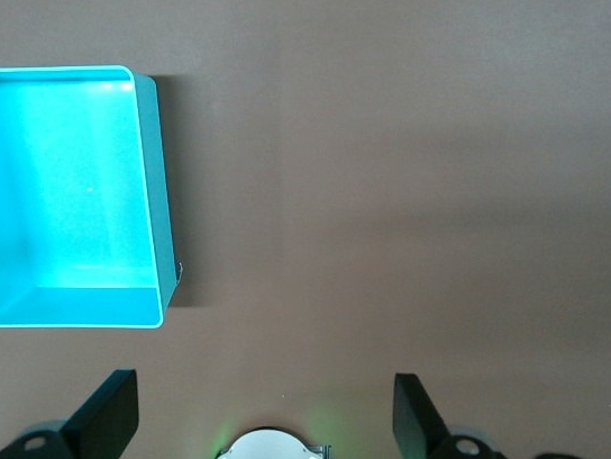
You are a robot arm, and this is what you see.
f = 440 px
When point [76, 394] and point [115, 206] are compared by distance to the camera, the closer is point [115, 206].
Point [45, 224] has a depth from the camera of 0.62 metres.
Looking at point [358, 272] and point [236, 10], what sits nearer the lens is point [236, 10].
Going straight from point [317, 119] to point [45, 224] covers 0.42 metres.
